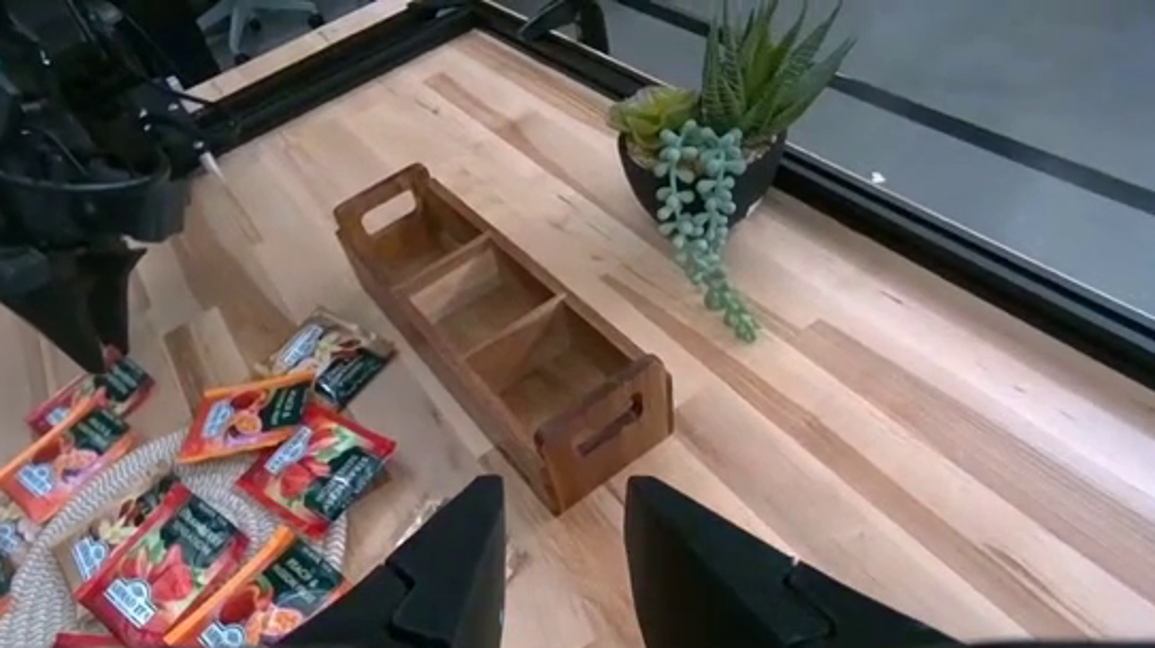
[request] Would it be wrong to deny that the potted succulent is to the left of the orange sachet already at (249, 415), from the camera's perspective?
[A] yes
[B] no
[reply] [B] no
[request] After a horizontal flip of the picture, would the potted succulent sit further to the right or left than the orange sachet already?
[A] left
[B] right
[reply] [A] left
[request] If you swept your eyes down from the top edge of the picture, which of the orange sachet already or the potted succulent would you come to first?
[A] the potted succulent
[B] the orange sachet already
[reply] [A] the potted succulent
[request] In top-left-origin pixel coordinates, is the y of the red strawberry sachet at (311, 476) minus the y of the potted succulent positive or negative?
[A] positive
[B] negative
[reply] [A] positive
